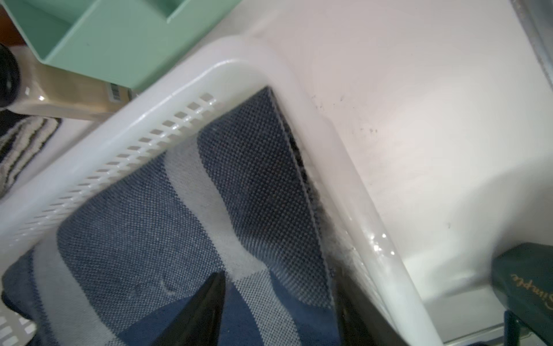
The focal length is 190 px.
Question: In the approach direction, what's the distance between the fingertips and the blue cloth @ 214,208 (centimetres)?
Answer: 4.1 centimetres

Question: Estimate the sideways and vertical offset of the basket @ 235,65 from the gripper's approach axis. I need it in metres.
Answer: 0.024 metres left and 0.089 metres up

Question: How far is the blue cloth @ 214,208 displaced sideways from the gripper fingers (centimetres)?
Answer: 4.2 centimetres left

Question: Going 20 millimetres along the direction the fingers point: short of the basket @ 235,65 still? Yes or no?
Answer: yes

